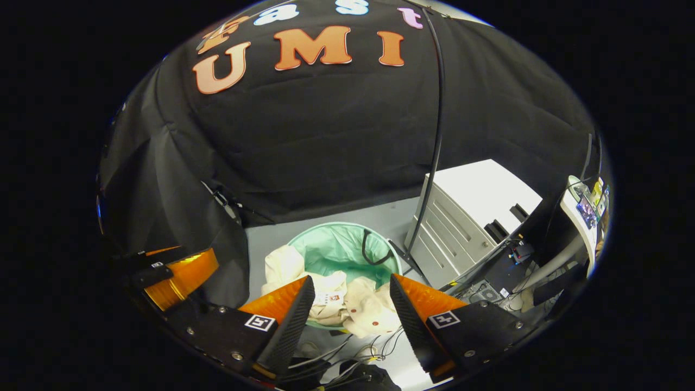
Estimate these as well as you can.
Prompt: Is the point at (444, 250) in front of the point at (279, 164), as seen from the camera? Yes or no?
Response: yes

Prompt: So how far away from us is the point at (239, 185) in this picture in millimetres?
Response: 817 mm

Prompt: For the point at (314, 117) and the point at (336, 159), which is farther from the camera?
Response: the point at (336, 159)

